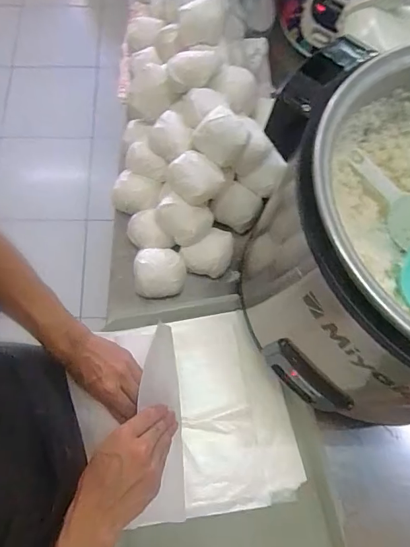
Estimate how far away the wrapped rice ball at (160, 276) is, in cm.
63.8
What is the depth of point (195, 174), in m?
0.593
